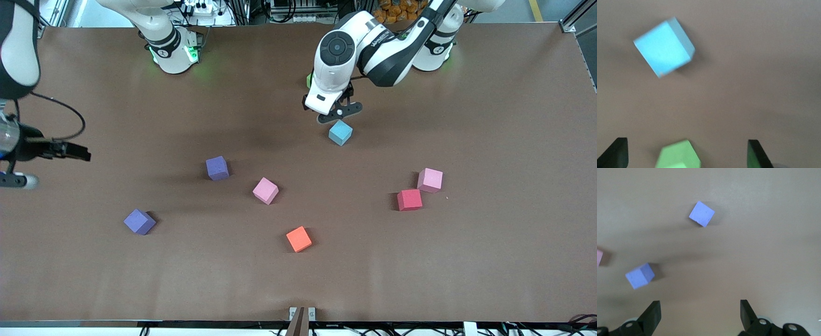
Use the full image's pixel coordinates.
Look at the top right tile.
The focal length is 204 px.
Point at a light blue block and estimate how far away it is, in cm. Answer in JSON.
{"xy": [663, 47], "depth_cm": 28.4}
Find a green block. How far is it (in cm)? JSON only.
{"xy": [678, 166], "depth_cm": 34.8}
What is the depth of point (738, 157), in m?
0.416
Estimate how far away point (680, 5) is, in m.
0.317
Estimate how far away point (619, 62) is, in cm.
36.1
